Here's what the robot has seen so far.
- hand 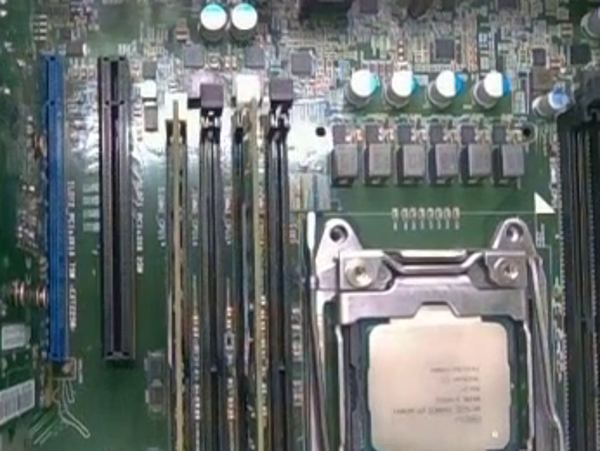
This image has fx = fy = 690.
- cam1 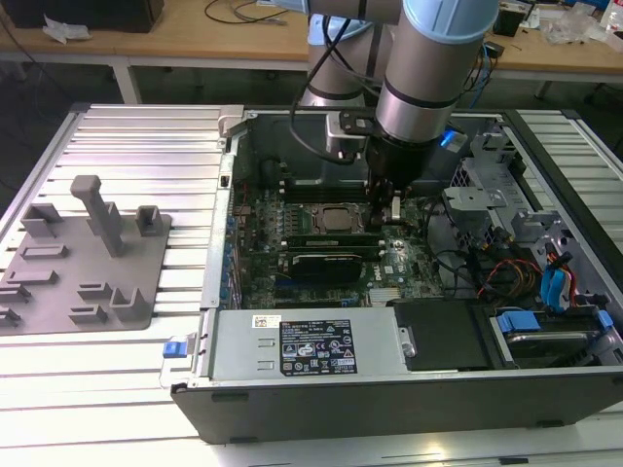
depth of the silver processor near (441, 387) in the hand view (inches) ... 8.2
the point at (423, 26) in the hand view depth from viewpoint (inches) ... 9.1
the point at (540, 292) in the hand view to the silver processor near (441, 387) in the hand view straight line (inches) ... 1.7
